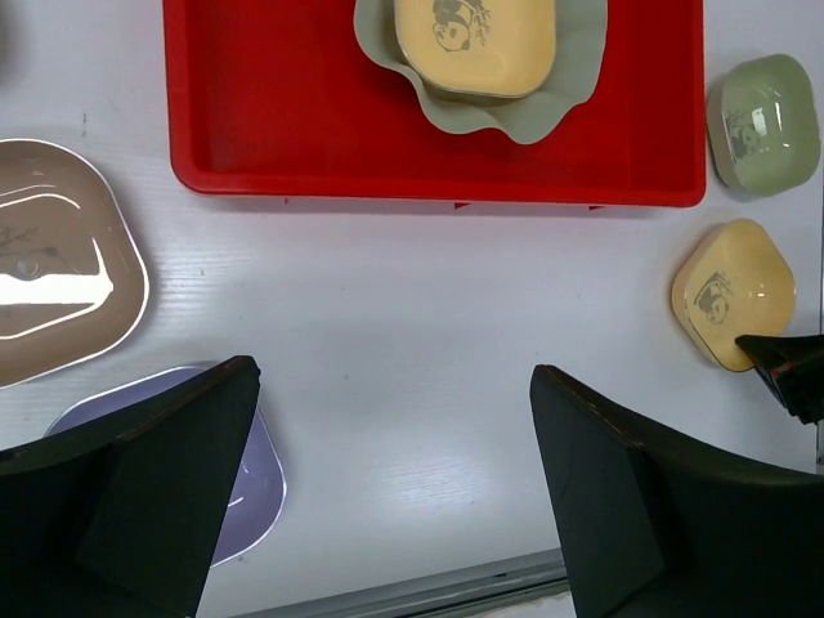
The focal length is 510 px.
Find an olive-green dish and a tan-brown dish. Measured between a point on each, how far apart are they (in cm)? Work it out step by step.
Olive-green dish: pixel (764, 122), depth ≈ 57.8 cm
Tan-brown dish: pixel (52, 264), depth ≈ 34.3 cm
Offset in the image plane ≈ 68.0 cm
Depth offset = 57.8 − 34.3 = 23.5 cm
Total distance = √(offset in the image plane² + depth offset²) = √(68.0² + 23.5²) = 71.9 cm
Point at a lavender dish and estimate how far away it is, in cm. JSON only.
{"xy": [251, 483], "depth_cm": 38.7}
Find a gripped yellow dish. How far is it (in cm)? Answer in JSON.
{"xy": [728, 290], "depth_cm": 56.5}
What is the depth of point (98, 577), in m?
0.077
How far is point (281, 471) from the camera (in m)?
0.371
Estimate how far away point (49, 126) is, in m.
0.342
